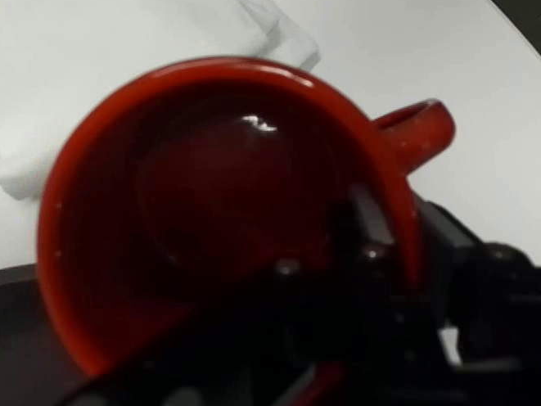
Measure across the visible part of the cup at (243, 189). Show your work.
Real size ≈ 12.6 cm
Opposite edges: (37, 246), (454, 131)
Apparent size = sqrt((454 - 37)^2 + (246 - 131)^2) = 433 px
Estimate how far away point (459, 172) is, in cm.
30.9
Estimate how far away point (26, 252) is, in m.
0.305
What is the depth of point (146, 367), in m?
0.093
